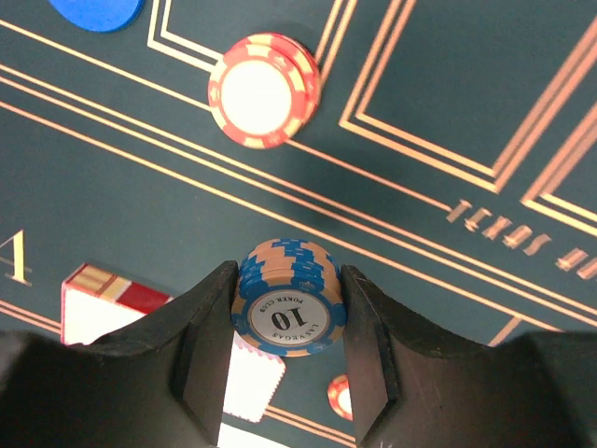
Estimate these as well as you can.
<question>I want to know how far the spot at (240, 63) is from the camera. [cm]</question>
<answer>13.9 centimeters</answer>
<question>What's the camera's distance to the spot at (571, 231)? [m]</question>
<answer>0.170 meters</answer>
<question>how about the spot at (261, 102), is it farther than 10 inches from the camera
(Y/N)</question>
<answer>N</answer>
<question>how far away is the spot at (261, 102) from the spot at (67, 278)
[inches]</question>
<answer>6.4 inches</answer>
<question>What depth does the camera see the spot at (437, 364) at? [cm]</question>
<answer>4.9 centimeters</answer>
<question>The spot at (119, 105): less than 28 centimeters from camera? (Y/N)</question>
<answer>Y</answer>
